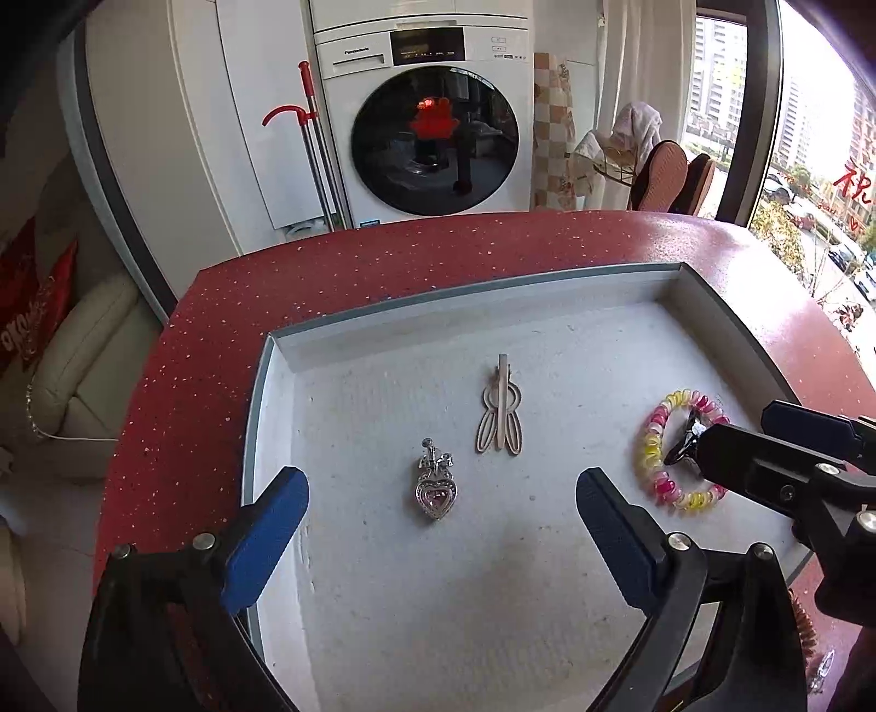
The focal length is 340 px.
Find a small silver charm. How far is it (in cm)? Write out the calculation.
Pixel: (436, 488)
Edge pixels: (419, 477), (453, 481)
Size in pixels = sqrt((453 - 419)**2 + (481 - 477)**2) = 34 px
Physical size ~ 1.5 cm
Depth = focal length * physical size / size in pixels = 340 * 1.5 / 34 = 15.0 cm
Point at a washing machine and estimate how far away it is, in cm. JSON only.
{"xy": [430, 102], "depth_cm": 71.9}
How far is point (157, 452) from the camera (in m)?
0.172
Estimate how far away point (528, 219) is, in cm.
31.1
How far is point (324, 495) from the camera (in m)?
0.150
